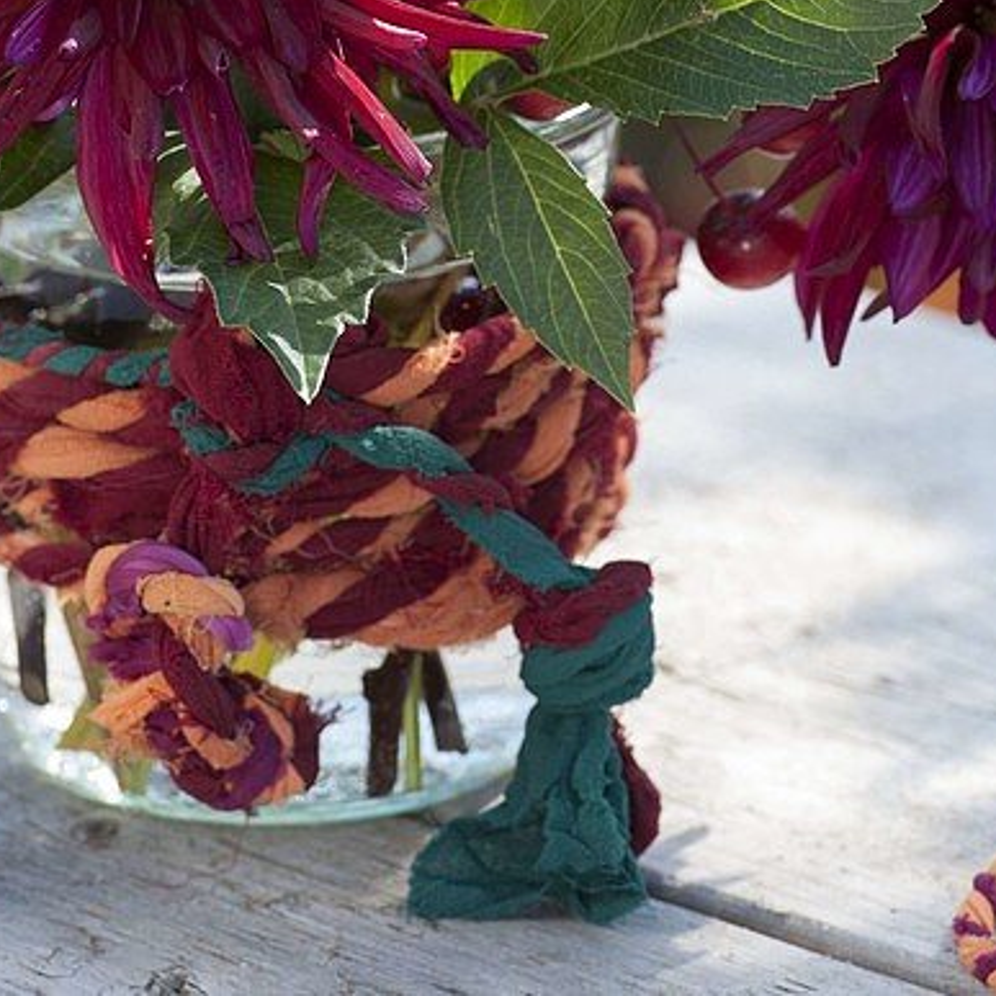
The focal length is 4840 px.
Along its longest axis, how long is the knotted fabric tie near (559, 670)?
11.2 centimeters.
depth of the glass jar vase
75.7 centimeters.
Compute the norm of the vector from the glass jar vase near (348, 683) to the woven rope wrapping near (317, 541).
4.2 centimeters.
